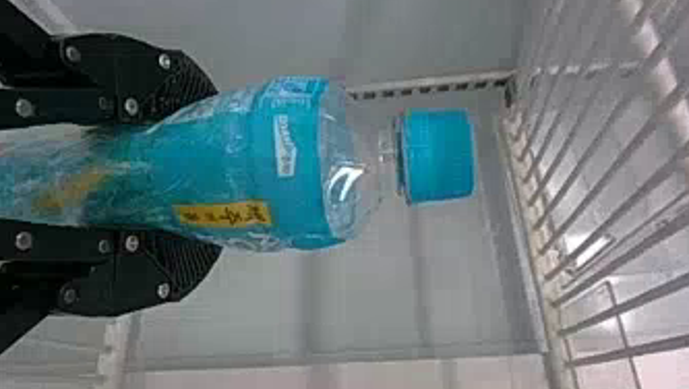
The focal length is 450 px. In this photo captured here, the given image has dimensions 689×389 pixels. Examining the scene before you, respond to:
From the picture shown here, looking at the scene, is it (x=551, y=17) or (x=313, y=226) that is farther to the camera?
(x=551, y=17)

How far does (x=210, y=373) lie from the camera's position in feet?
0.985

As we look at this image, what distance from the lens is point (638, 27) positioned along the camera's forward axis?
0.505ft

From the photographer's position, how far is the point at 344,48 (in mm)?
299

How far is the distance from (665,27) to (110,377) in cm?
33.7

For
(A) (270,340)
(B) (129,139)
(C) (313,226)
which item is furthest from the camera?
(A) (270,340)

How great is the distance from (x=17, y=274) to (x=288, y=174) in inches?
2.87

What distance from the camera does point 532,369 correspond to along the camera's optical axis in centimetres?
27.3

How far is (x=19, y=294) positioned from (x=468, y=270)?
0.884 ft

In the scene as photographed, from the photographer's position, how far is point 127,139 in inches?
5.17

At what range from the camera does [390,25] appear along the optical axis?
0.921ft

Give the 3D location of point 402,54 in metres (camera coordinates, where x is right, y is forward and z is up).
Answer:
(0.040, 0.305, 0.097)

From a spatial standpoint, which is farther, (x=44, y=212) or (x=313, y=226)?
(x=44, y=212)

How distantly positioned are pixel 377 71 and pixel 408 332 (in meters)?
0.185

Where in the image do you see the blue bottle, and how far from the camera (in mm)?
(298, 164), 105 mm

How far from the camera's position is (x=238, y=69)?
0.317m

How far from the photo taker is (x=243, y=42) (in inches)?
11.53

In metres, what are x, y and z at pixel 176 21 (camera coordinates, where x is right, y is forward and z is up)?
(-0.104, 0.276, 0.107)
